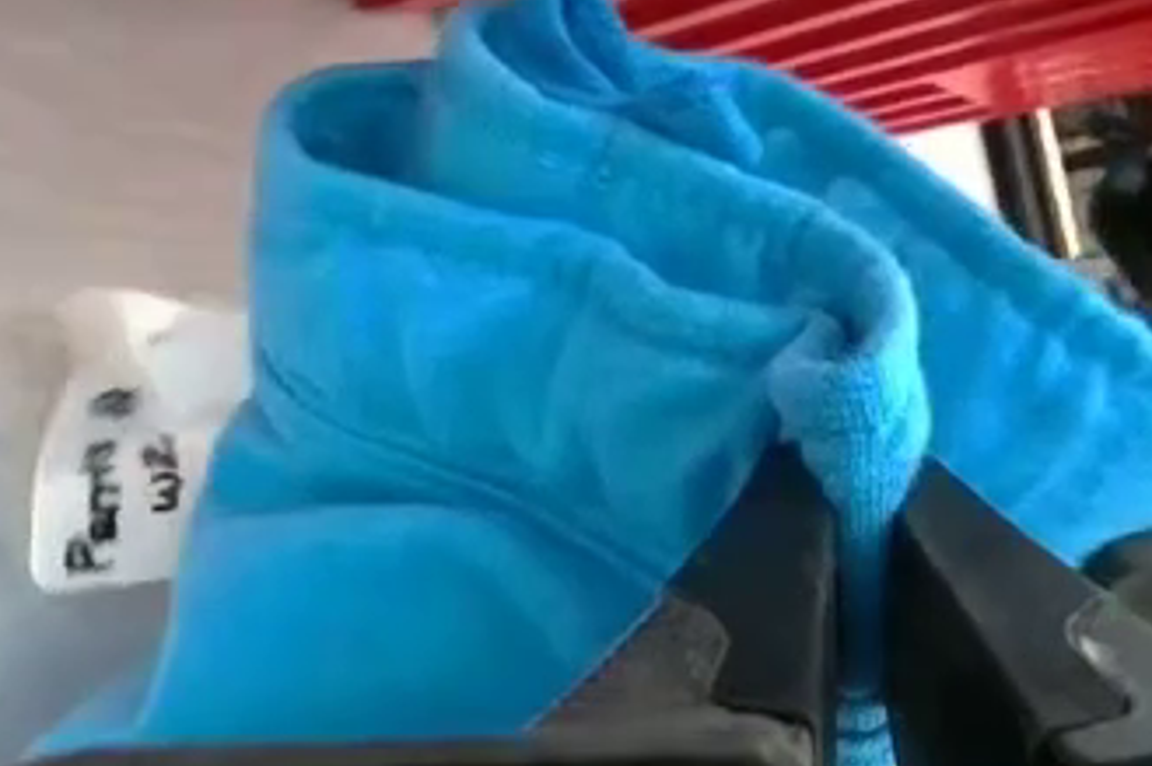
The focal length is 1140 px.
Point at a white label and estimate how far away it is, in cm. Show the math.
Position in the image: (103, 484)
Edge pixels: (113, 588), (159, 294)
Size in the image = sqrt((159 - 113)**2 + (588 - 294)**2) = 298 px
Real size ~ 5.7 cm
Distance from the camera = focal length * real size / size in the image = 1140 * 5.7 / 298 = 21.8 cm
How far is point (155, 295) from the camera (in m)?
0.222
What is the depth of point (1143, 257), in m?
0.224
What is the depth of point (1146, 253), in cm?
22.3
